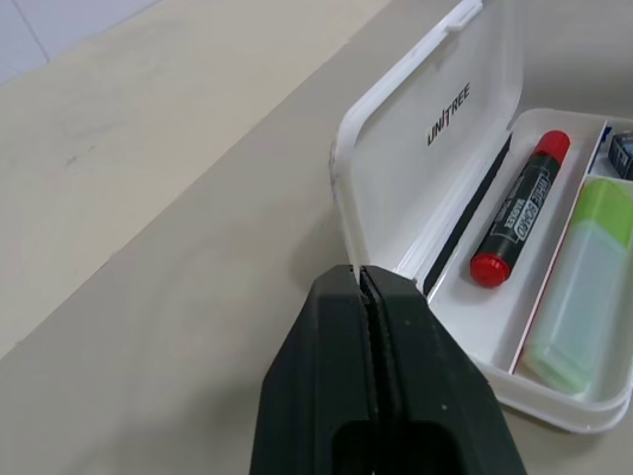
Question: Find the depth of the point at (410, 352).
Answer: 65 mm.

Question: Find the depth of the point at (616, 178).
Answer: 261 mm.

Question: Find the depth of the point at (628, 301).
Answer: 204 mm.

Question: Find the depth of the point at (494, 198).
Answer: 262 mm.

